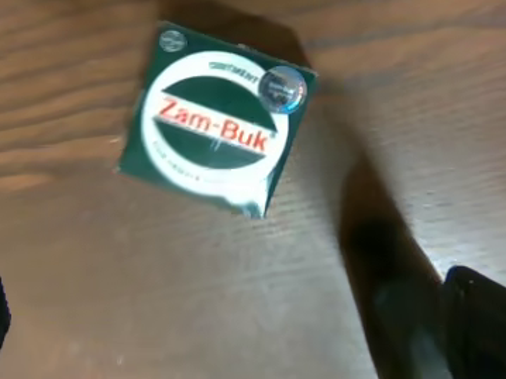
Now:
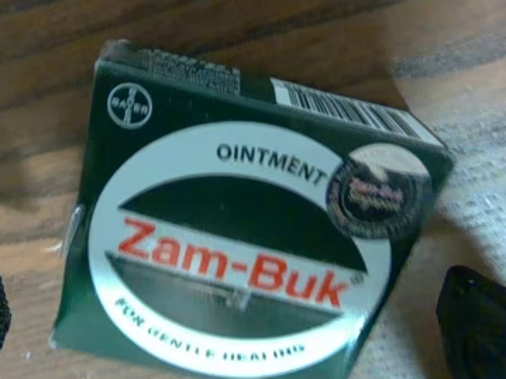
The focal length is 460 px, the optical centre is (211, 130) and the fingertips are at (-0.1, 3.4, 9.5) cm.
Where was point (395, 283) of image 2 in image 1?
[291, 140]
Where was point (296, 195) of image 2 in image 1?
[244, 88]
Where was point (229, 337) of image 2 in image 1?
[208, 167]
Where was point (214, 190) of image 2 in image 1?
[206, 84]
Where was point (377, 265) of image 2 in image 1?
[281, 128]
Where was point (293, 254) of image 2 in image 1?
[242, 120]
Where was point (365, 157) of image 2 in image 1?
[276, 71]
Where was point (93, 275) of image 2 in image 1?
[143, 127]
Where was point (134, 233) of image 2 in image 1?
[167, 105]
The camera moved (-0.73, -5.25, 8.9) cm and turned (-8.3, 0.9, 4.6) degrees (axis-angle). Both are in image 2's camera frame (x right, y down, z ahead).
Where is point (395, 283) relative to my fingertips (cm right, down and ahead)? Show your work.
Match in image 1: (291, 140)
Lens distortion: small
Corrected for the turn = (291, 140) rotated by (8.3, -0.9, -4.6) degrees = (282, 67)
Disparity in y = 67 - 283 = -216 px
Pixels from centre = 67 - 130 = -63 px
Depth = (focal length · move down - pixels from centre · move ahead) / disparity = (460 · (-5.25) - (-63) · 8.9) / (-216) = (-2415 - (-560.7)) / (-216) = -1854.3 / (-216) = 8.6 cm
Right of the camera = (x - centre x) · depth / focal length = (395 - 211) · 8.6 / 460 = 3.4 cm
Down from the camera = (y - centre y) · depth / focal length = (283 - 130) · 8.6 / 460 = 2.9 cm
From the fingertips = (right, down, depth) - fingertips = (3.4, 2.9, 8.6) - (-0.1, 3.4, 9.5) = (3.5, -0.5, -0.9) cm
Between the fingers? maybe
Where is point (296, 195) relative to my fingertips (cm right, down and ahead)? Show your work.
Match in image 1: (244, 88)
Lens distortion: small
Corrected for the turn = (244, 88) rotated by (8.3, -0.9, -4.6) degrees = (231, 17)
Disparity in y = 17 - 195 = -178 px
Pixels from centre = 17 - 130 = -113 px
Depth = (focal length · move down - pixels from centre · move ahead) / disparity = (460 · (-5.25) - (-113) · 8.9) / (-178) = (-2415 - (-1005.7)) / (-178) = -1409.3 / (-178) = 7.9 cm
Right of the camera = (x - centre x) · depth / focal length = (296 - 211) · 7.9 / 460 = 1.5 cm
Down from the camera = (y - centre y) · depth / focal length = (195 - 130) · 7.9 / 460 = 1.1 cm
From the fingertips = (right, down, depth) - fingertips = (1.5, 1.1, 7.9) - (-0.1, 3.4, 9.5) = (1.6, -2.3, -1.6) cm
Between the fingers? no
